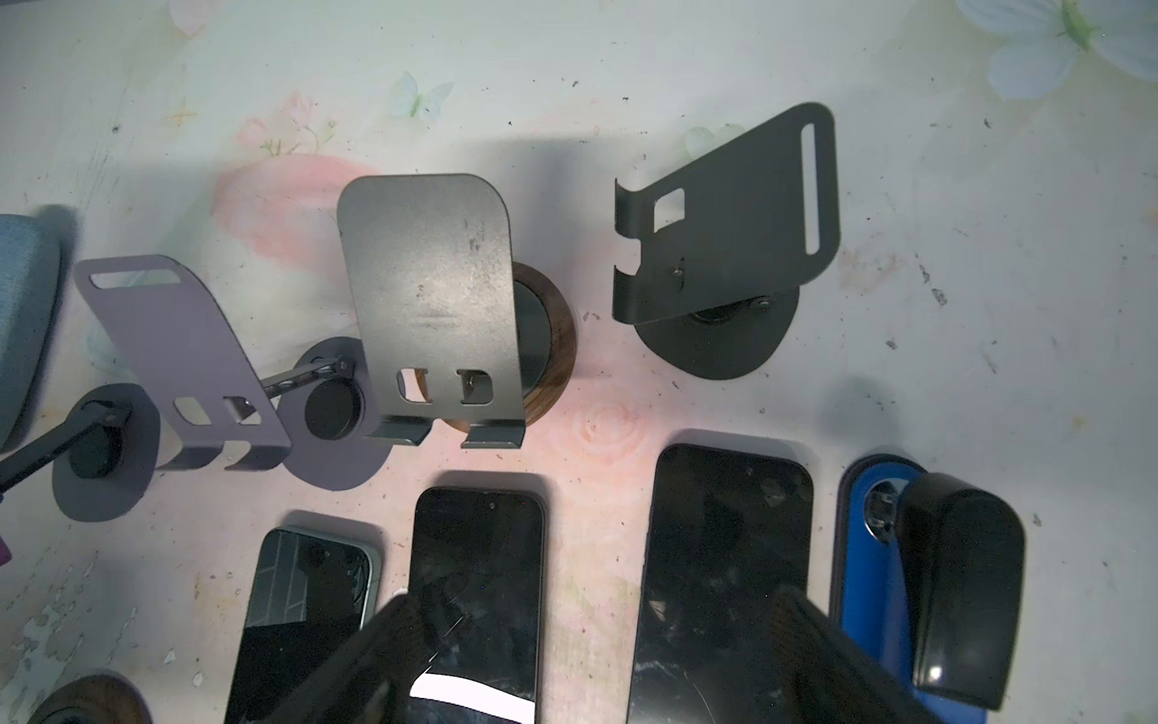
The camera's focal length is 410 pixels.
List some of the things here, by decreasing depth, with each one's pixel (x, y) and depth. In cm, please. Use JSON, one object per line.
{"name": "gray metal phone stand", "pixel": [311, 418], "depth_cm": 24.2}
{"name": "black smartphone", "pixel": [311, 591], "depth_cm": 22.2}
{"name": "round wooden base", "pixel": [538, 400], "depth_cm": 21.9}
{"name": "black smartphone", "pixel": [476, 577], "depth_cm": 20.8}
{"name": "black smartphone", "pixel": [727, 529], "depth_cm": 19.2}
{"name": "gray metal phone stand", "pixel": [428, 257], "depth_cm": 15.9}
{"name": "gray metal phone stand", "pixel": [713, 292], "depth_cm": 15.0}

